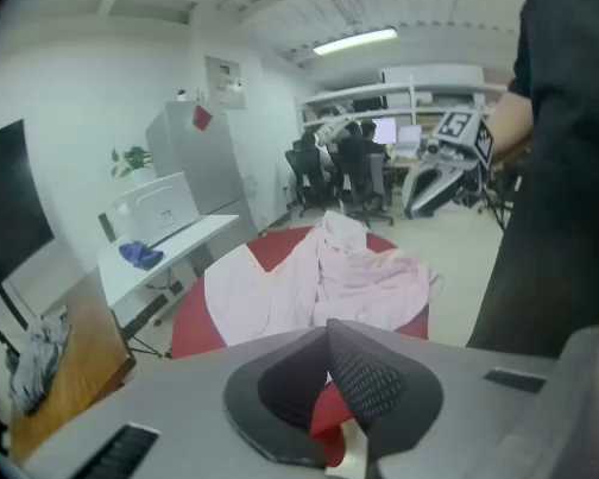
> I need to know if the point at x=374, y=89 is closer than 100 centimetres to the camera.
Nope
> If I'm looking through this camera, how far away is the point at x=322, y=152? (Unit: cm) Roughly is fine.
217
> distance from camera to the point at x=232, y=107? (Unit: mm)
1724
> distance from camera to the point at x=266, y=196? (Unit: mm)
2554
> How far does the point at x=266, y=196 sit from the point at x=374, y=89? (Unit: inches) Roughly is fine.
94
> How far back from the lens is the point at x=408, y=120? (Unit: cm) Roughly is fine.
207
